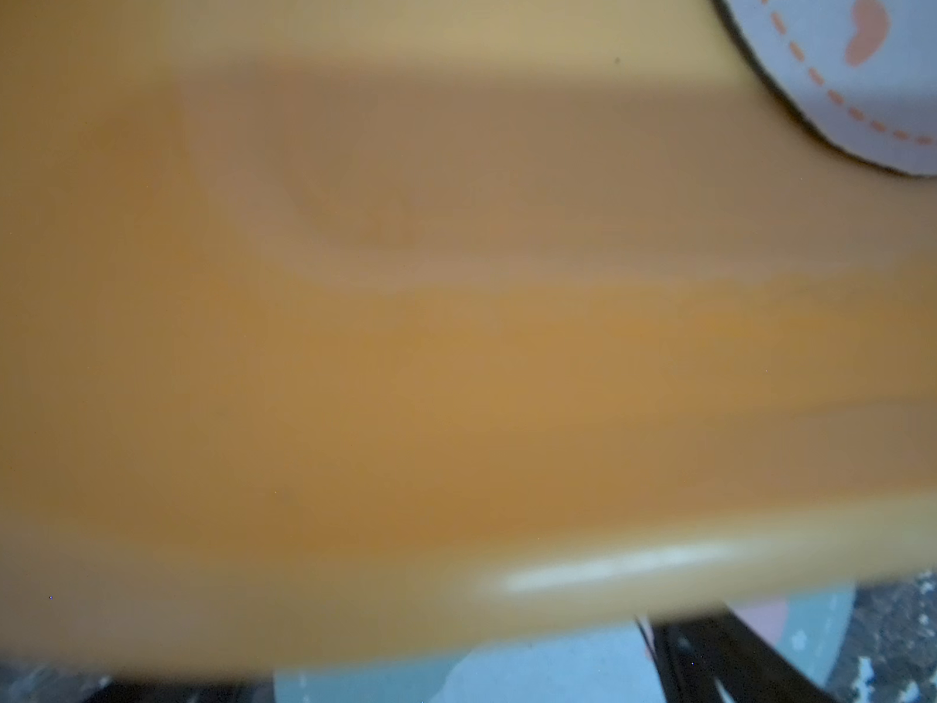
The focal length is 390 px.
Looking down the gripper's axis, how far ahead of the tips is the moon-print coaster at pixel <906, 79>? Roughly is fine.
5 cm.

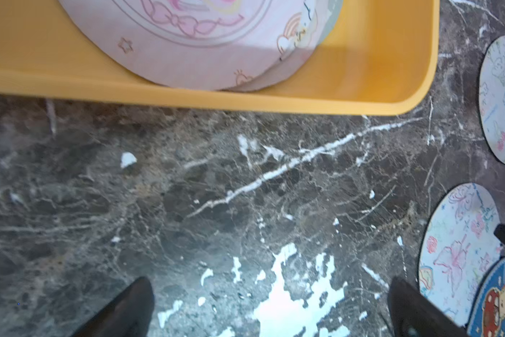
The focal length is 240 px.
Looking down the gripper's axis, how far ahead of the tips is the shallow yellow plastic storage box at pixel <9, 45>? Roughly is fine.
9 cm.

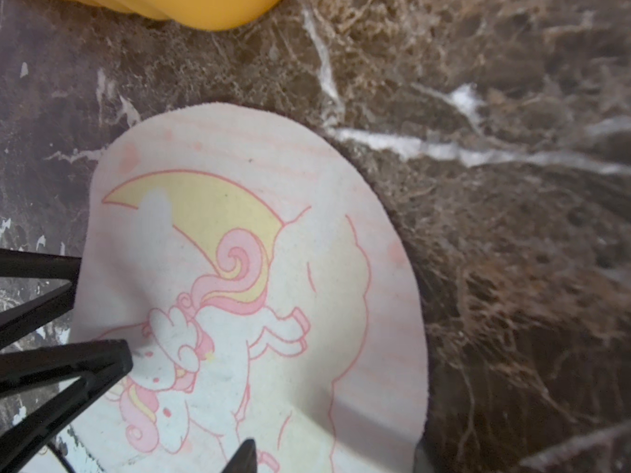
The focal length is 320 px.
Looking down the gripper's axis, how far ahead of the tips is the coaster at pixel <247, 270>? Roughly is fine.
4 cm.

